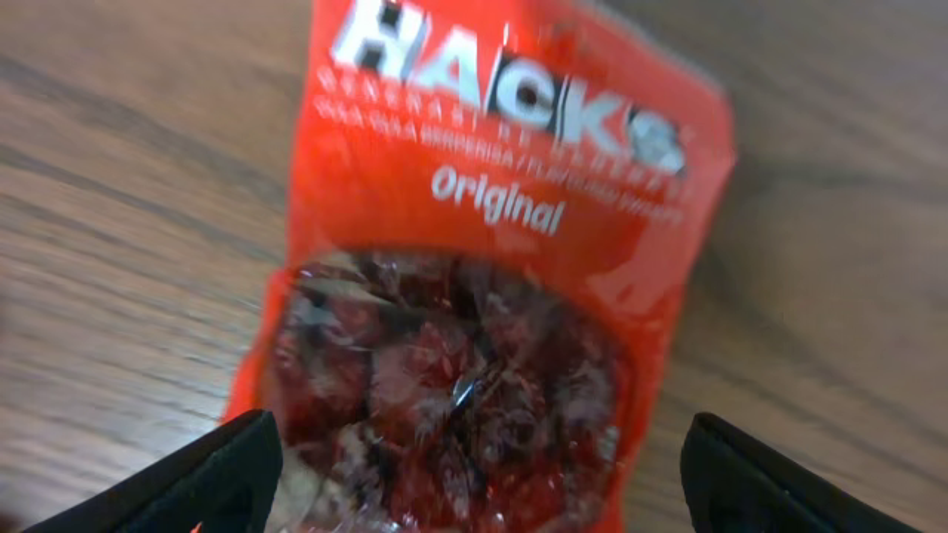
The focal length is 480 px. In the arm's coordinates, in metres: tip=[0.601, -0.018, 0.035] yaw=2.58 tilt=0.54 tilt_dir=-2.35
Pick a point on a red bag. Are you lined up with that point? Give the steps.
Red bag: pixel (511, 165)
Where the gripper would land: (468, 425)
Gap right in the image ≈ 0.010 m
Gap up in the image ≈ 0.059 m
Image right, in the arm's axes = (cos(yaw), sin(yaw)) = (cos(2.58), sin(2.58)) = (-0.846, 0.533)
Image up, in the arm's axes = (-sin(yaw), cos(yaw)) = (-0.533, -0.846)
Move = gap right × image right + gap up × image up = 0.010 × (-0.846, 0.533) + 0.059 × (-0.533, -0.846) = (-0.040, -0.045) m
New position = tip + move = (0.601, -0.018) + (-0.040, -0.045) = (0.561, -0.063) m
Distance to move = √((-0.040)² + (-0.045)²) = 0.060 m
Lined up (within 0.02 m)? 0.060 ≥ 0.02, so no
